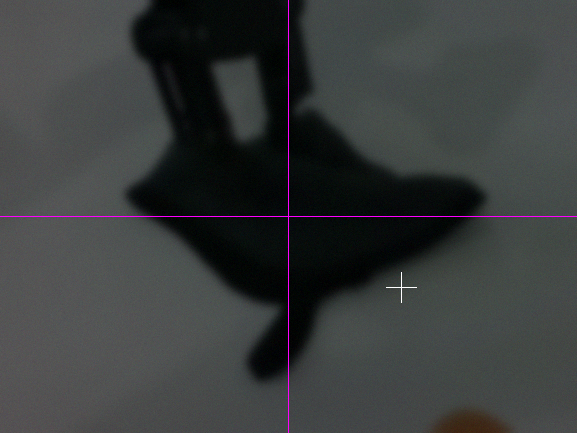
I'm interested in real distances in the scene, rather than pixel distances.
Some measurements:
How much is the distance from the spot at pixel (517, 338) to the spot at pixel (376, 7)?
It's about 10 in.
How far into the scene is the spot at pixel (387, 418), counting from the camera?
The depth is 15 in.
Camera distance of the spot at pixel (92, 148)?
It's 21 in away.
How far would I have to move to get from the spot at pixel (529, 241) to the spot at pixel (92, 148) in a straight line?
Estimated: 9 in.
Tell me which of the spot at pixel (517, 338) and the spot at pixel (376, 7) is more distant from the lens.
The spot at pixel (376, 7) is more distant.
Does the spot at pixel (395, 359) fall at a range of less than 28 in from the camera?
Yes
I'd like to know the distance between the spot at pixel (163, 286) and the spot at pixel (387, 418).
Around 5 in.
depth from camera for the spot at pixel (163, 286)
The depth is 18 in.
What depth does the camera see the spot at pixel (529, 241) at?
The spot at pixel (529, 241) sits about 18 in away.
